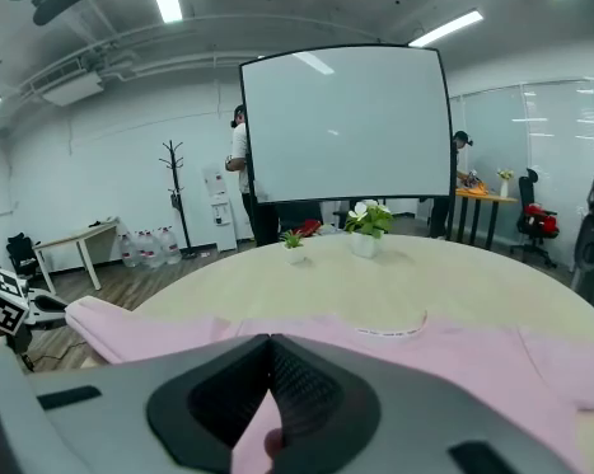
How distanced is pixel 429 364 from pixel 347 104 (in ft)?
3.729

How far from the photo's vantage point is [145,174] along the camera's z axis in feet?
7.390

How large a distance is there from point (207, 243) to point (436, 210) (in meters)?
3.556

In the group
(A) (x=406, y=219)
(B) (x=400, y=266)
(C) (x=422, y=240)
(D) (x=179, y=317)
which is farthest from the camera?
(A) (x=406, y=219)

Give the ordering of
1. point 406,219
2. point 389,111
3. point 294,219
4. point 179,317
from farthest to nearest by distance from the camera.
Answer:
point 406,219
point 294,219
point 389,111
point 179,317

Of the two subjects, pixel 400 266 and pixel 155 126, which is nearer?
pixel 400 266

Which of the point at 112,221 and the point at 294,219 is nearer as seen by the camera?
the point at 294,219

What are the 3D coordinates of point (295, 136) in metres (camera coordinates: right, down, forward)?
(0.003, -0.562, 1.011)

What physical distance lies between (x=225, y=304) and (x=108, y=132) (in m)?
3.573

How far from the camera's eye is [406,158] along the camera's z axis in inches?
38.27

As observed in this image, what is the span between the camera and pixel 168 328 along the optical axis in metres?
0.271

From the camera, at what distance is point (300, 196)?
1.115 metres

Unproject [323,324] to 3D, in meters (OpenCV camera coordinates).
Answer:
(0.044, 0.138, 0.288)

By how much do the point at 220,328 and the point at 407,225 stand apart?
12.989 ft

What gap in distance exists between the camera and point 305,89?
3.005 feet

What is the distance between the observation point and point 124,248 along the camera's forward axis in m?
2.264

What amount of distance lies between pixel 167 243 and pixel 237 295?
105.07 inches

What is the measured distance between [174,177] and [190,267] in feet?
4.323

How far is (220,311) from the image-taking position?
12.75 inches

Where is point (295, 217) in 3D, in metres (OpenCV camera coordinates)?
(-0.009, -0.160, 1.599)

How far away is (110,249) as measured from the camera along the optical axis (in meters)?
2.270

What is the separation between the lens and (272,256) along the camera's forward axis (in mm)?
576

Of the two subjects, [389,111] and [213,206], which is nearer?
[389,111]
